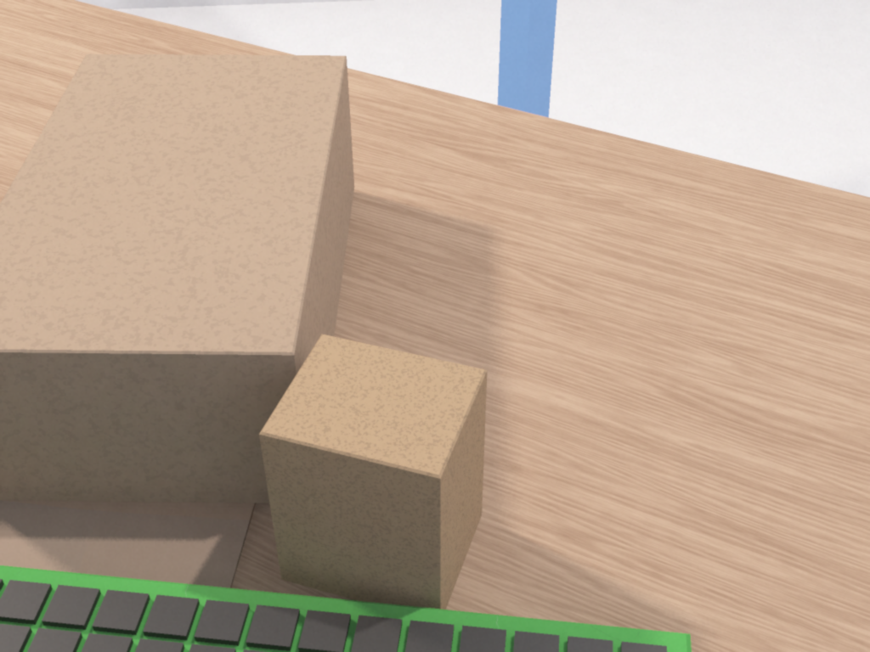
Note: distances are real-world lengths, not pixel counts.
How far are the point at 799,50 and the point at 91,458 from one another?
8.186 ft

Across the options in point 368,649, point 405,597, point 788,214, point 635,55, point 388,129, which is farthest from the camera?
point 635,55

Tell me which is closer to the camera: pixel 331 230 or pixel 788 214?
pixel 331 230

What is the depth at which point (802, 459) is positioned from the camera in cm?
48.1

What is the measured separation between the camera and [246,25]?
272.6 centimetres

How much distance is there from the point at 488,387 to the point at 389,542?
139 millimetres

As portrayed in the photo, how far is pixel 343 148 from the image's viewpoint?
579 mm

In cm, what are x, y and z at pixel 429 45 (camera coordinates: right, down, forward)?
(-1.3, -67.9, 263.6)

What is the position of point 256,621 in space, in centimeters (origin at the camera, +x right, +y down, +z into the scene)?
(-6.5, 10.7, 39.6)

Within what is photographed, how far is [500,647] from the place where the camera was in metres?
0.39

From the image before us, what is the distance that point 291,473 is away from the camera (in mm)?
386

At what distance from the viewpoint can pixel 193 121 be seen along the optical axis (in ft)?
1.76

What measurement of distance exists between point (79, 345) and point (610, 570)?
0.22 metres

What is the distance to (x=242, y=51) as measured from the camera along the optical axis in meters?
0.79

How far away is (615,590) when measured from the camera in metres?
0.43

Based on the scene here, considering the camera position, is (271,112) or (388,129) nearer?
(271,112)

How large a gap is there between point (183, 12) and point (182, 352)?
2.57 metres

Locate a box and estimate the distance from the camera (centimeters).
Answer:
(376,473), 37.1 centimeters
